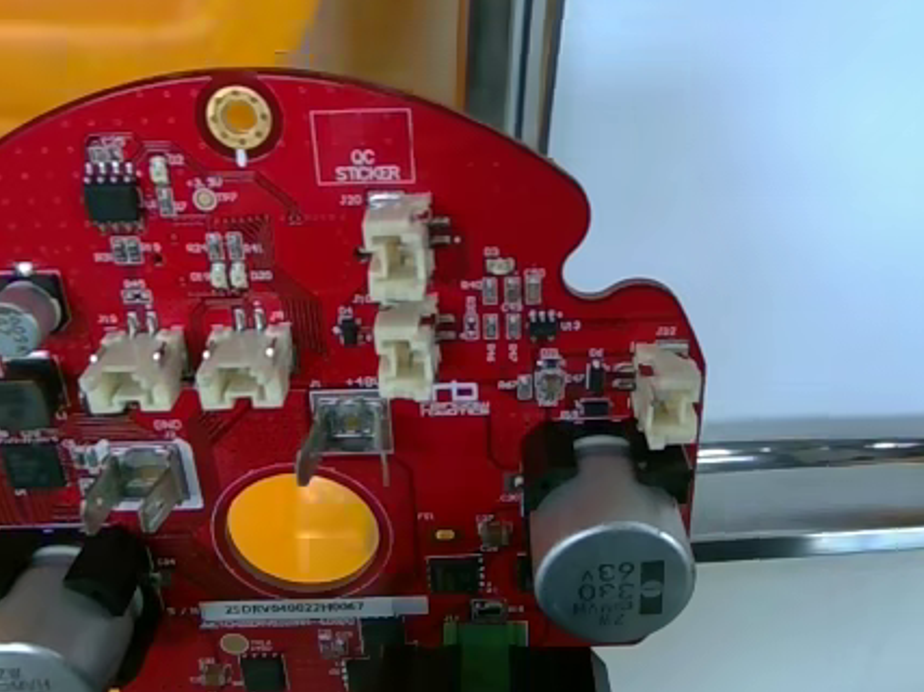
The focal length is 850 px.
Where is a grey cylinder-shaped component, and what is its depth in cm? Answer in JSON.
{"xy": [602, 552], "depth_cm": 8.5}
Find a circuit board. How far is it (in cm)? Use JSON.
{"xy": [208, 288], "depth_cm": 8.9}
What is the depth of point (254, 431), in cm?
9.6
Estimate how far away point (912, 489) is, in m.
0.28
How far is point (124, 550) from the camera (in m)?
0.10
